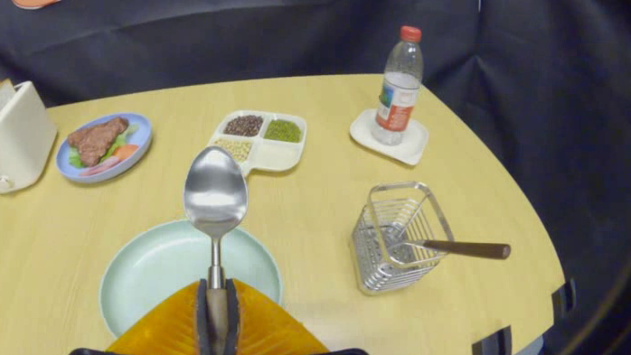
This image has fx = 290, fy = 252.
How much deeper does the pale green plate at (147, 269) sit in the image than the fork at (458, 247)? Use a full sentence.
Measured from the camera, the pale green plate at (147, 269) sits behind the fork at (458, 247) by 6.7cm.
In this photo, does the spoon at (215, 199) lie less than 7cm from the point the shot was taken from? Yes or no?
No.
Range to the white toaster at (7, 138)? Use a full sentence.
The camera sees the white toaster at (7, 138) at a depth of 25.8cm.
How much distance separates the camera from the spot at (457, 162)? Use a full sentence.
From where the picture was taken, the spot at (457, 162) is about 49.3cm away.
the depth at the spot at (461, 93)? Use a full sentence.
From where the picture was taken, the spot at (461, 93) is about 96.4cm away.
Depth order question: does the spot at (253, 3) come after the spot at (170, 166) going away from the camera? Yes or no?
Yes.
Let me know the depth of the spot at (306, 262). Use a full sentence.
The camera is separated from the spot at (306, 262) by 32.8cm.
